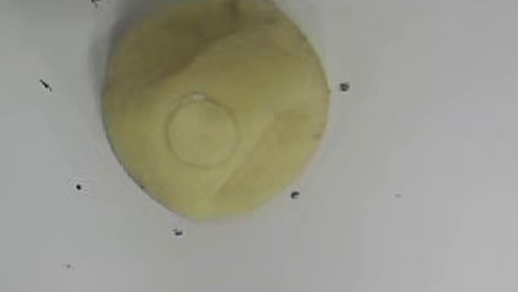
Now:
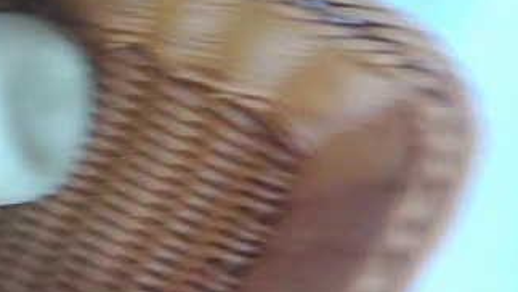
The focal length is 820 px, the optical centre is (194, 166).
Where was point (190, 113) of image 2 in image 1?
out of view
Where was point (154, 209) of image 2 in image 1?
out of view
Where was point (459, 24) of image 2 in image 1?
out of view
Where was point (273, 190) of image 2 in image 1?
out of view
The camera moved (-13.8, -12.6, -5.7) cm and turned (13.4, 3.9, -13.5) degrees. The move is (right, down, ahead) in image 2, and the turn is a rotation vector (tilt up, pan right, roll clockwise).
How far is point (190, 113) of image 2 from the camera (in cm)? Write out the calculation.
Match in image 1: out of view, so can't triangulate
Depth by eye ≈ 29.8 cm
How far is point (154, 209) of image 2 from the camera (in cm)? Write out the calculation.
Match in image 1: out of view, so can't triangulate
Depth by eye ≈ 29.7 cm
